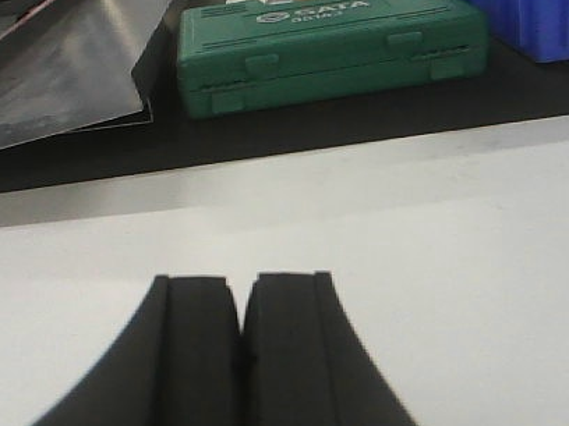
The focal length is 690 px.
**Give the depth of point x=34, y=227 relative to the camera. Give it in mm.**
663

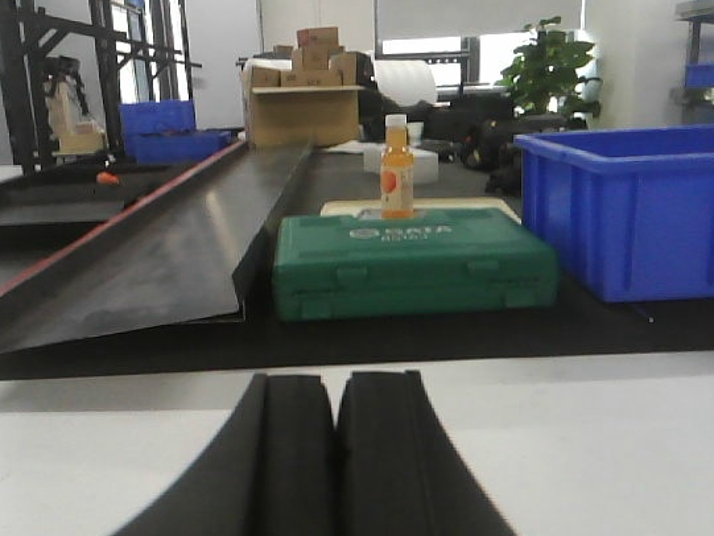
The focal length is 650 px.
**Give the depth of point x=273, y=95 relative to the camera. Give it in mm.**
2654

